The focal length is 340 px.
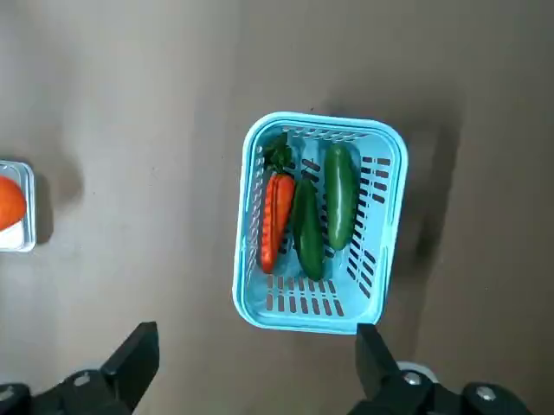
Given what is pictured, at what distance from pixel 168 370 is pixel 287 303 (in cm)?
30.6

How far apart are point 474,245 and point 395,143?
1.002ft

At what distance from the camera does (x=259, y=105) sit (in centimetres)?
53.3

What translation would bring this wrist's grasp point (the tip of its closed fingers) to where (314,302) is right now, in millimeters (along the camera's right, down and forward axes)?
(62, 82, 334)

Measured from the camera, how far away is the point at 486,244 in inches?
22.92

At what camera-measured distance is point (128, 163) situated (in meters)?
0.546

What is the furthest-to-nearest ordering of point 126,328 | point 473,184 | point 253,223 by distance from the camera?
point 126,328, point 473,184, point 253,223

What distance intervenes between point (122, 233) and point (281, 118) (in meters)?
0.353

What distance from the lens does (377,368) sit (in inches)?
4.22

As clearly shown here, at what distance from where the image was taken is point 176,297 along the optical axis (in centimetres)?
59.0

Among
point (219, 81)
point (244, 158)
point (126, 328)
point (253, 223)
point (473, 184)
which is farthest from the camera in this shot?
point (126, 328)

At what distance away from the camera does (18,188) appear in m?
0.505

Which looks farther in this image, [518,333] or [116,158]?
[518,333]

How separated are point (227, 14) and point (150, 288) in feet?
1.534

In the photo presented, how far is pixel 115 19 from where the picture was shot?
1.659 ft

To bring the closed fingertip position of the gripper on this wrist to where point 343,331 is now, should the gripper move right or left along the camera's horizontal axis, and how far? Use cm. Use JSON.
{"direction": "right", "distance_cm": 9.0}

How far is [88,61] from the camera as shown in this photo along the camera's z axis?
0.516 m

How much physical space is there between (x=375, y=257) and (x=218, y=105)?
0.332 metres

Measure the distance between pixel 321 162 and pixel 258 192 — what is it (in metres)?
0.125

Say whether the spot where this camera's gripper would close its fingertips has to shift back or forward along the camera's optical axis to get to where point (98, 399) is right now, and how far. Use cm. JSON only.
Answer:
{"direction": "back", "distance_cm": 7.0}

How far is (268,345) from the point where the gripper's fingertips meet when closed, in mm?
494

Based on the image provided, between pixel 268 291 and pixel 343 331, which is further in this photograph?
pixel 268 291

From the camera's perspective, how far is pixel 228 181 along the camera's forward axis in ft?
1.817

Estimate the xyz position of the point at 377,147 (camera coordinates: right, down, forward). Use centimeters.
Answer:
(13.7, -8.5, 46.1)

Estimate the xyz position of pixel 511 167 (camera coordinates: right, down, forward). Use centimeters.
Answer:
(39.1, -7.0, 55.8)

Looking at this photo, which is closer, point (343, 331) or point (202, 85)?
point (343, 331)

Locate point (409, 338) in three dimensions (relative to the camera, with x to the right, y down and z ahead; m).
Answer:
(0.240, 0.238, 0.612)
